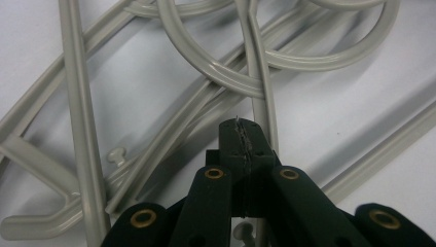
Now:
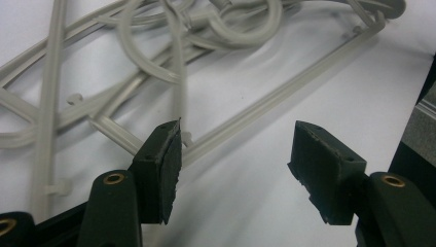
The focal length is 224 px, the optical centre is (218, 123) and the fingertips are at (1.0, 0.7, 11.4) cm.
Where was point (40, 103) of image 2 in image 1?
[76, 154]
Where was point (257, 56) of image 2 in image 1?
[345, 69]
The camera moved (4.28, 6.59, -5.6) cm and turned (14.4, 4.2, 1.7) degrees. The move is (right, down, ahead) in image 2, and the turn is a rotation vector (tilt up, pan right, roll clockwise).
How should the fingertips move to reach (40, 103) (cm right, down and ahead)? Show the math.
Same point in image 1: (76, 154)
Lens distortion: small
Corrected for the turn = (76, 154) rotated by (-14.4, -4.2, -1.7) degrees = (42, 223)
Parallax in y = 223 − 103 = 120 px
Pixels from centre = 223 − 123 = 100 px
Depth = (focal length × move down − pixels from centre × move ahead) ÷ parallax = (224 × 6.59 − 100 × (-5.6)) ÷ 120 = (1476.16 − (-560)) ÷ 120 = 2036.16 ÷ 120 = 17.0 cm
Right of the camera = (x − centre x) × depth ÷ focal length = (40 − 218) × 17.0 ÷ 224 = -13.5 cm
Down from the camera = (y − centre y) × depth ÷ focal length = (103 − 123) × 17.0 ÷ 224 = -1.5 cm
From the fingertips = (right, down, depth) − fingertips = (-13.5, -1.5, 17.0) − (1.0, 0.7, 11.4) = (-14.5, -2.2, 5.6) cm
Is that point where the fingertips would close? no
